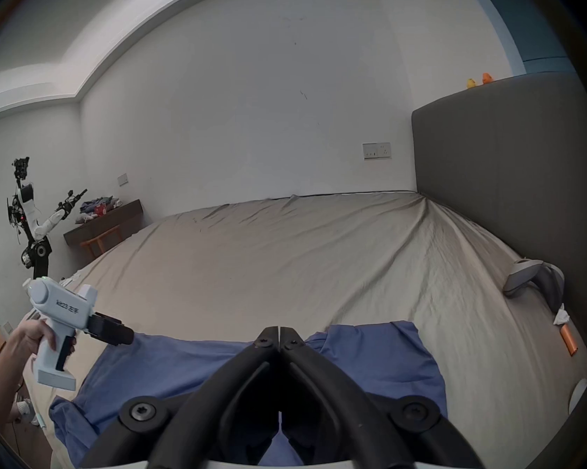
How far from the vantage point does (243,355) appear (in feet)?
0.238

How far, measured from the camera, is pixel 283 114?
3.551 feet

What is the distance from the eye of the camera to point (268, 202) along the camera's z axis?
1221mm

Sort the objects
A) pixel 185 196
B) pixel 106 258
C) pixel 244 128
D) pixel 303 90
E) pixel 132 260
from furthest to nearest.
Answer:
pixel 185 196
pixel 244 128
pixel 303 90
pixel 106 258
pixel 132 260

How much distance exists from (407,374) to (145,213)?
6.828 ft

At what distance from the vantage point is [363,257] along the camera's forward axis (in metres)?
0.487

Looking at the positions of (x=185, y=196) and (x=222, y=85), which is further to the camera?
(x=185, y=196)

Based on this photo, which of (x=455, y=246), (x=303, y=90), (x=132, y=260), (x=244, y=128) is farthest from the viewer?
(x=244, y=128)

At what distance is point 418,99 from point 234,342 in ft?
4.599

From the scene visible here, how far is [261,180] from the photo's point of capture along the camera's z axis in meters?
1.276

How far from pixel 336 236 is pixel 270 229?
10.78 inches

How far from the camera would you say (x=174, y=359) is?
0.814ft

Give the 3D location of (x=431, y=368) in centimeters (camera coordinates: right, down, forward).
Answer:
(18.4, 17.0, 17.8)

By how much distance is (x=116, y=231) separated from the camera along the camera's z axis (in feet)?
4.066

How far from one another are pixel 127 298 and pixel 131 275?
0.172 meters

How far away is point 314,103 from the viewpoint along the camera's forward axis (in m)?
1.029

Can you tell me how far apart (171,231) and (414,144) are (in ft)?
5.025

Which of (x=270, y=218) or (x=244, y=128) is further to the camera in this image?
(x=244, y=128)

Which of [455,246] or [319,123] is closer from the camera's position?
[455,246]

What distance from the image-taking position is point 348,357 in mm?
231

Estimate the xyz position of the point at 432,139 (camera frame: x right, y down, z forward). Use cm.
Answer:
(68.2, -47.0, 75.1)

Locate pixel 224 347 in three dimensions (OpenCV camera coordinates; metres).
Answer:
(-0.112, 0.186, 0.279)

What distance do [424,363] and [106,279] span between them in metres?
1.002
